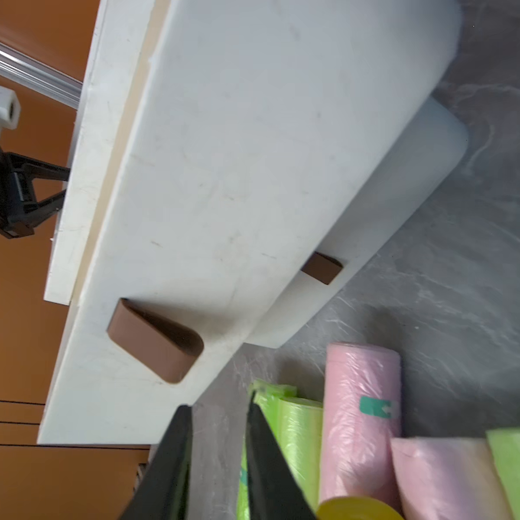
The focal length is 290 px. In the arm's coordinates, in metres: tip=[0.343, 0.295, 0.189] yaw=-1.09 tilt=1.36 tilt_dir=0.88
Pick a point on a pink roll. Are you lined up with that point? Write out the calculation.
Pink roll: pixel (362, 387)
Going straight down, the gripper lands at: (454, 449)
Error right in the picture ≈ -0.041 m
Error up in the picture ≈ 0.037 m
Picture right, in the arm's axes = (cos(yaw), sin(yaw)) = (cos(-1.09), sin(-1.09)) = (0.462, -0.887)
Picture up, in the arm's axes = (-sin(yaw), cos(yaw)) = (0.887, 0.462)
Move = error right * picture right + error up * picture up = -0.041 * (0.462, -0.887) + 0.037 * (0.887, 0.462) = (0.014, 0.053) m
Goal = tip + move = (0.343, 0.295) + (0.014, 0.053) = (0.357, 0.348) m
Distance to move = sqrt(0.014^2 + 0.053^2) = 0.055 m
Lined up (within 0.02 m)? 0.055 >= 0.02, so no
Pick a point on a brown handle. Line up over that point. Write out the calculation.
Brown handle: pixel (160, 342)
Going straight down, the gripper lands at: (454, 449)
Error right in the picture ≈ -0.013 m
Error up in the picture ≈ 0.026 m
Picture right, in the arm's axes = (cos(yaw), sin(yaw)) = (cos(-1.09), sin(-1.09)) = (0.462, -0.887)
Picture up, in the arm's axes = (-sin(yaw), cos(yaw)) = (0.887, 0.462)
Move = error right * picture right + error up * picture up = -0.013 * (0.462, -0.887) + 0.026 * (0.887, 0.462) = (0.017, 0.024) m
Goal = tip + move = (0.343, 0.295) + (0.017, 0.024) = (0.360, 0.319) m
Distance to move = sqrt(0.017^2 + 0.024^2) = 0.029 m
Lined up before the move (within 0.02 m)? 0.029 >= 0.02, so no
